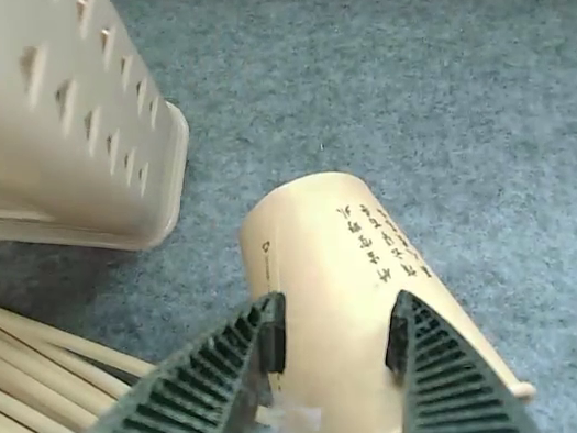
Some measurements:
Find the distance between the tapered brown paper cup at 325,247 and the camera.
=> Around 15.1 centimetres
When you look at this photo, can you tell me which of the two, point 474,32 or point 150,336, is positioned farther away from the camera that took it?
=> Point 474,32
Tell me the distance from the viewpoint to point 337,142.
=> Around 24.9 centimetres
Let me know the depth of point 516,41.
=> Around 27.7 centimetres
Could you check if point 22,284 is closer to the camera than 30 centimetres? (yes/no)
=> Yes
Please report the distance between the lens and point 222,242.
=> Around 22.4 centimetres
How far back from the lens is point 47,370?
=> Around 19.5 centimetres
